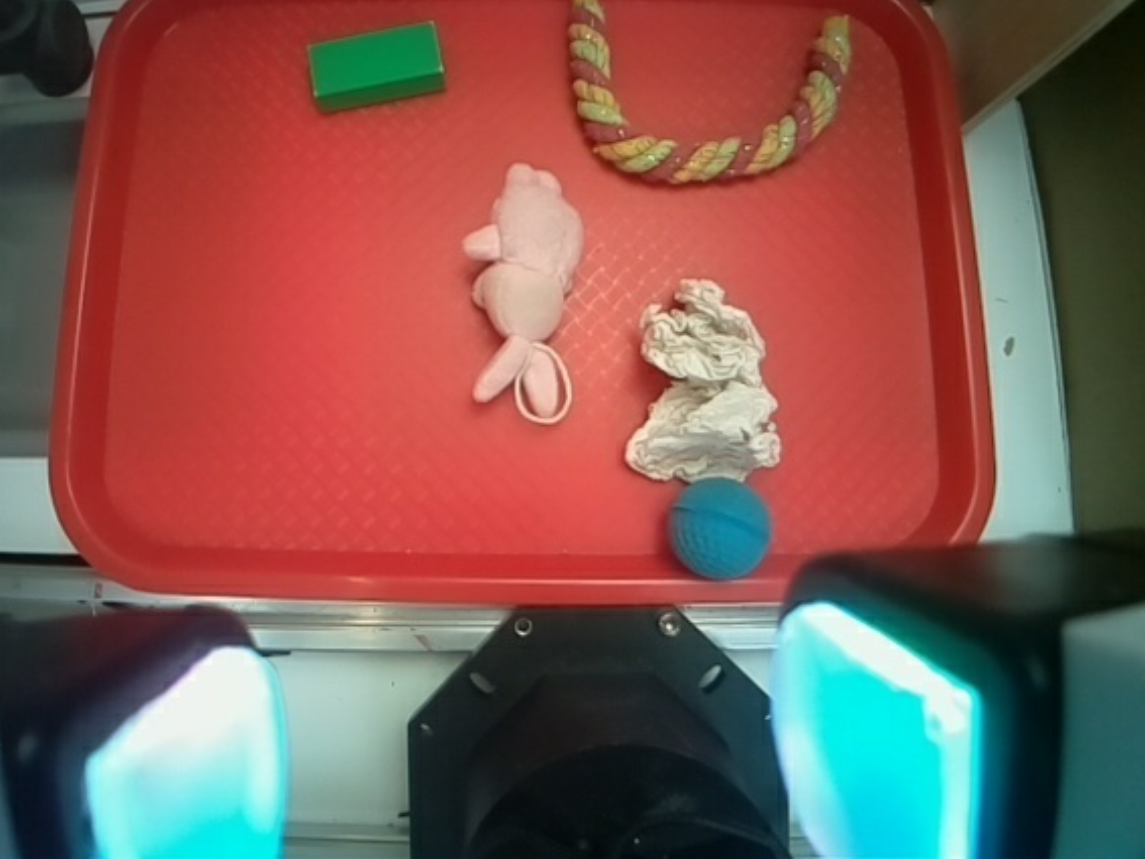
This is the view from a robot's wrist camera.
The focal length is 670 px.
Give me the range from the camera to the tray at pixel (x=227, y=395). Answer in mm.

Its depth is about 291 millimeters.

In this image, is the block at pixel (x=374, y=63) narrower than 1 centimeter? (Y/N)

N

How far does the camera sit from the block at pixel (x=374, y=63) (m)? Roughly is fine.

Estimated at 0.30 meters.

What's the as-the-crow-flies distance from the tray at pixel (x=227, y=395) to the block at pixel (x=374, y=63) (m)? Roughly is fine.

0.16 meters

